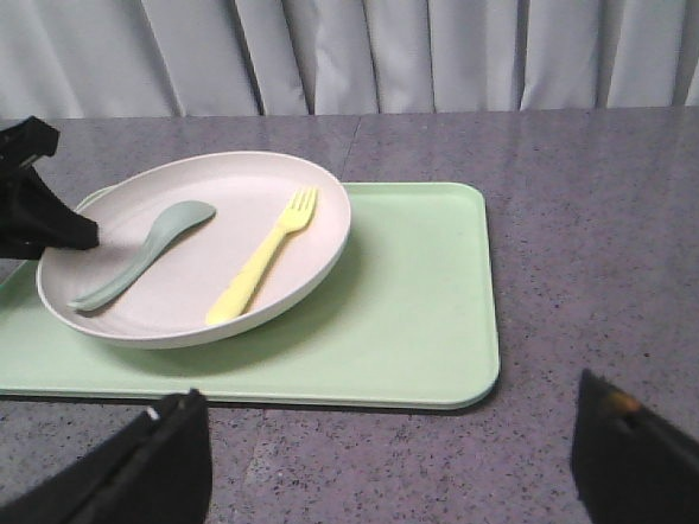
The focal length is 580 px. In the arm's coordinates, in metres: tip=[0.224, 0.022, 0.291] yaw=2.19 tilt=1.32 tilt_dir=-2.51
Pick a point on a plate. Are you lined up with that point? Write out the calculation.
Plate: pixel (249, 186)
Spot straight below the gripper: below the picture
Offset right in the picture ~ -0.131 m
Offset up in the picture ~ 0.400 m
Picture right, in the arm's axes = (cos(yaw), sin(yaw)) = (cos(2.19), sin(2.19)) = (-0.580, 0.814)
Picture up, in the arm's axes = (-sin(yaw), cos(yaw)) = (-0.814, -0.580)
Move = offset right * picture right + offset up * picture up = -0.131 * (-0.580, 0.814) + 0.400 * (-0.814, -0.580) = (-0.250, -0.339) m
New position = tip + move = (0.224, 0.022) + (-0.250, -0.339) = (-0.026, -0.317) m
Length of the move = sqrt((-0.250)**2 + (-0.339)**2) = 0.421 m
Lined up (within 0.02 m)? 0.421 >= 0.02, so no
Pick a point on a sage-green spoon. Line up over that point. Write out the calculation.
Sage-green spoon: pixel (180, 216)
Spot straight below the gripper: below the picture
Offset right in the picture ~ -0.188 m
Offset up in the picture ~ 0.370 m
Picture right, in the arm's axes = (cos(yaw), sin(yaw)) = (cos(2.19), sin(2.19)) = (-0.580, 0.814)
Picture up, in the arm's axes = (-sin(yaw), cos(yaw)) = (-0.814, -0.580)
Move = offset right * picture right + offset up * picture up = -0.188 * (-0.580, 0.814) + 0.370 * (-0.814, -0.580) = (-0.192, -0.368) m
New position = tip + move = (0.224, 0.022) + (-0.192, -0.368) = (0.032, -0.346) m
Length of the move = sqrt((-0.192)**2 + (-0.368)**2) = 0.415 m
Lined up to begin with (within 0.02 m)? 0.415 >= 0.02, so no
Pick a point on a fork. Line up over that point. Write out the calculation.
Fork: pixel (297, 213)
Spot straight below the gripper: below the picture
Offset right in the picture ~ -0.086 m
Offset up in the picture ~ 0.368 m
Picture right, in the arm's axes = (cos(yaw), sin(yaw)) = (cos(2.19), sin(2.19)) = (-0.580, 0.814)
Picture up, in the arm's axes = (-sin(yaw), cos(yaw)) = (-0.814, -0.580)
Move = offset right * picture right + offset up * picture up = -0.086 * (-0.580, 0.814) + 0.368 * (-0.814, -0.580) = (-0.250, -0.283) m
New position = tip + move = (0.224, 0.022) + (-0.250, -0.283) = (-0.026, -0.261) m
Length of the move = sqrt((-0.250)**2 + (-0.283)**2) = 0.378 m
Lined up to begin with (within 0.02 m)? 0.378 >= 0.02, so no
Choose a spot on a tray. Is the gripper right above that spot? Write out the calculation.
Tray: pixel (396, 328)
Spot straight below the gripper: below the picture
Offset right in the picture ~ -0.005 m
Offset up in the picture ~ 0.229 m
Picture right, in the arm's axes = (cos(yaw), sin(yaw)) = (cos(2.19), sin(2.19)) = (-0.580, 0.814)
Picture up, in the arm's axes = (-sin(yaw), cos(yaw)) = (-0.814, -0.580)
Move = offset right * picture right + offset up * picture up = -0.005 * (-0.580, 0.814) + 0.229 * (-0.814, -0.580) = (-0.184, -0.137) m
New position = tip + move = (0.224, 0.022) + (-0.184, -0.137) = (0.040, -0.115) m
Length of the move = sqrt((-0.184)**2 + (-0.137)**2) = 0.229 m
Lined up (within 0.02 m)? 0.229 >= 0.02, so no
